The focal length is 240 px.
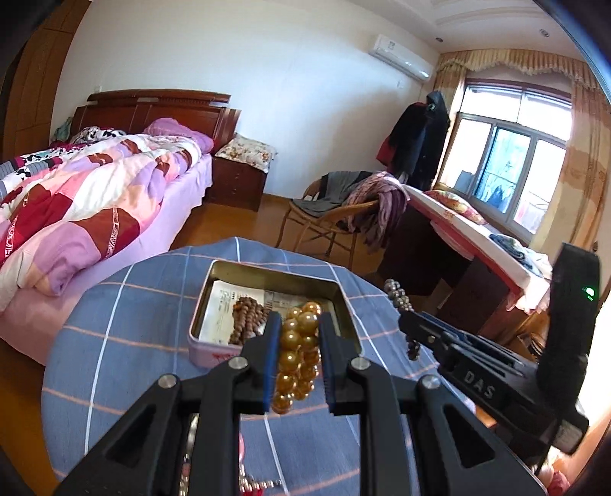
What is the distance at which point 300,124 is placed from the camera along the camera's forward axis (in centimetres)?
210.7

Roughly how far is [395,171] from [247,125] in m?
1.524

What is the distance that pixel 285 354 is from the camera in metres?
0.099

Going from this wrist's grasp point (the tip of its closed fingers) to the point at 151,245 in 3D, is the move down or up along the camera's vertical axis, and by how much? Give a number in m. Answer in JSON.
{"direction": "up", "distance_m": 0.092}

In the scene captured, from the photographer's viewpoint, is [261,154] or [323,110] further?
[323,110]

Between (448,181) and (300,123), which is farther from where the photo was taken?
(448,181)

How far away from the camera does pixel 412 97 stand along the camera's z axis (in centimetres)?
206.0

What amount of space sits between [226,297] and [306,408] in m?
0.187

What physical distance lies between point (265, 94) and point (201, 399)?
98.18 inches

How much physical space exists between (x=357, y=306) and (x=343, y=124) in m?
2.381

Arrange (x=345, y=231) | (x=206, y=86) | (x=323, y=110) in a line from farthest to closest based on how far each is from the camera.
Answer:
(x=323, y=110) → (x=206, y=86) → (x=345, y=231)

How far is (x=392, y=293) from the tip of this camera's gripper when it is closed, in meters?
0.100

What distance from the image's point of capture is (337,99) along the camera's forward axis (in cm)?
201.9

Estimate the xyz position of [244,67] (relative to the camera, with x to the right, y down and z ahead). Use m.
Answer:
(-0.524, -1.897, 1.680)

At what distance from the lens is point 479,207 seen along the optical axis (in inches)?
67.11

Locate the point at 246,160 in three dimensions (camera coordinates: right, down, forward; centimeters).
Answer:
(-44.7, -86.9, 187.7)

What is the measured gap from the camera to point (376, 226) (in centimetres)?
116.6

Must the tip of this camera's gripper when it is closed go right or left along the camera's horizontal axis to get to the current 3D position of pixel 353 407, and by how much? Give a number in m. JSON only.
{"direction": "right", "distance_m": 0.018}

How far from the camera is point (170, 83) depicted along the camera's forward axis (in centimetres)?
158.0

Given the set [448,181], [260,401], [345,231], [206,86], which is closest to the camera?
[260,401]

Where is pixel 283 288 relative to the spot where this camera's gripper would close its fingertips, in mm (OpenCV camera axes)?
(-23, 9, 230)

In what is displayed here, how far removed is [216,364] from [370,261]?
1.891 meters

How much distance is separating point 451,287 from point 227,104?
256.7 centimetres

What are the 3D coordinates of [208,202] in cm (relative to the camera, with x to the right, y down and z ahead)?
(-83.4, -53.5, 201.5)

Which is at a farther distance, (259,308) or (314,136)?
(314,136)

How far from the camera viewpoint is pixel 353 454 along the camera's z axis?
0.566 ft

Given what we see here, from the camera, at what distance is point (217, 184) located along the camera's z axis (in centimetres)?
194.3
